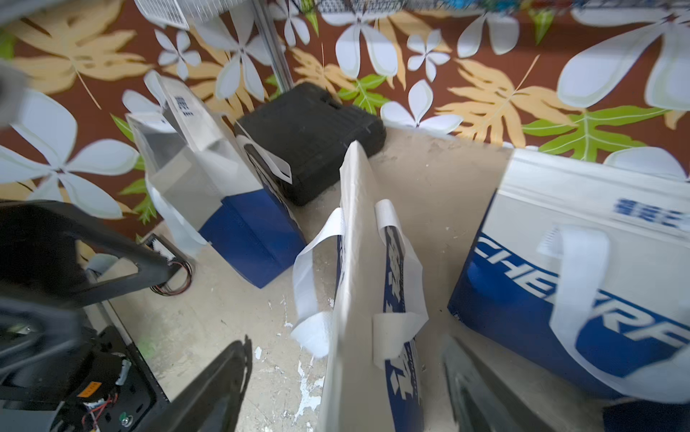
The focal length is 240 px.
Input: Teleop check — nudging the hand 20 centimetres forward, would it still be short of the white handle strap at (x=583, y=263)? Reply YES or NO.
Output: NO
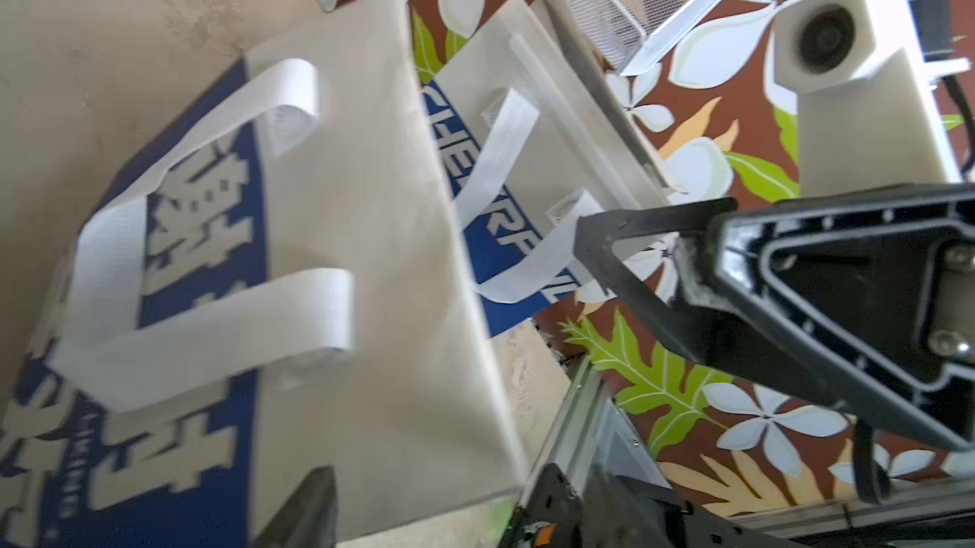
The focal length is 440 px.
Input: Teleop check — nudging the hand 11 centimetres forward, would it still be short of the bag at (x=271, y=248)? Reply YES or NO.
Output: NO
